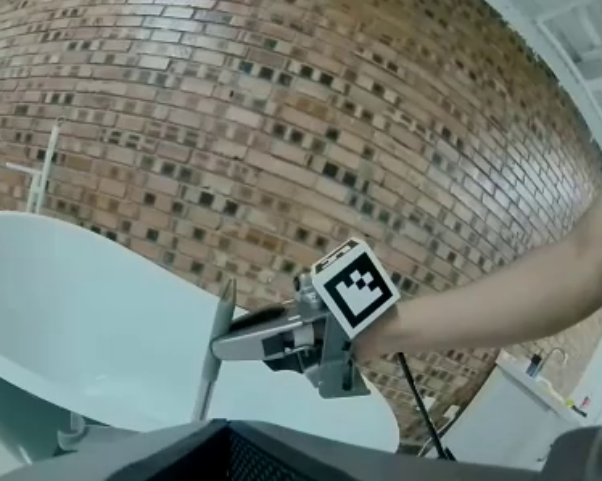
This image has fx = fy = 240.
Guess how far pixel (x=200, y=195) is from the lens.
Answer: 787mm
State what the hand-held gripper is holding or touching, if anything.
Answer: a long, thin grey object
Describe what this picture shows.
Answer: A person's arm extends to a gripper device with a black-and-white marker cube, near a white bathtub in front of a brick-patterned wall.
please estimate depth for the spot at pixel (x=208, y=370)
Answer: 233mm
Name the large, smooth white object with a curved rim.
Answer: a bathtub
